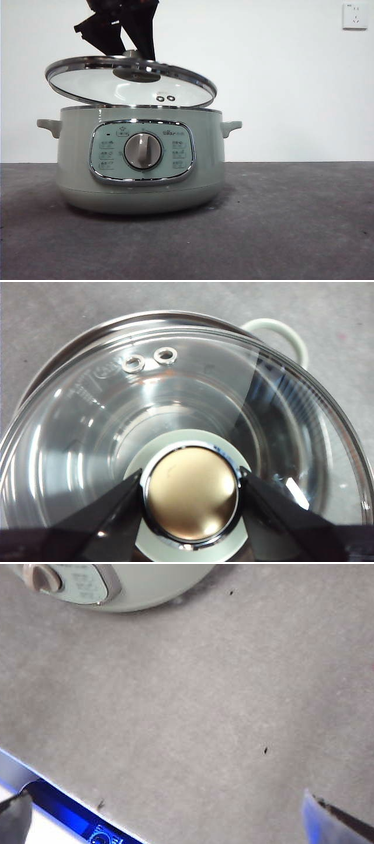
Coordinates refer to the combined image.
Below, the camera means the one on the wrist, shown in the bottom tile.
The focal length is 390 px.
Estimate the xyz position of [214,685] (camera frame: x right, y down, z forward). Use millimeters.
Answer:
(27, -18, 386)

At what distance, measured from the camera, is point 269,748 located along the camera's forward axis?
36.7 centimetres

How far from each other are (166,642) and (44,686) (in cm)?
13.0

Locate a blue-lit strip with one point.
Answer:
[107, 840]

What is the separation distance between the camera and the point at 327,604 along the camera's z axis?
40.2cm

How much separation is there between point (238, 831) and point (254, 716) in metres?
0.108

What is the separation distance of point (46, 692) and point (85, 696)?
0.040 metres

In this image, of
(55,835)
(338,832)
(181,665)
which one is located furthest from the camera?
(181,665)

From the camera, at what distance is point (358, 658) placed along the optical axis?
38.5 cm

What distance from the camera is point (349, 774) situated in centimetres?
35.6

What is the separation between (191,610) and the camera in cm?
40.9

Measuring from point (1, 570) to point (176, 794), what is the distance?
0.308m

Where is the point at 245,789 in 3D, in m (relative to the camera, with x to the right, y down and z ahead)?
(0.053, 0.078, 0.358)

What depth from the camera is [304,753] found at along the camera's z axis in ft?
1.193

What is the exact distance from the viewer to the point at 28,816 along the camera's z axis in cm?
12.1

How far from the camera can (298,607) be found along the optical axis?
40.3 centimetres

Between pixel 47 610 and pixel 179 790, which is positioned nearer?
pixel 179 790

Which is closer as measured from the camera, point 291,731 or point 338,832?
point 338,832
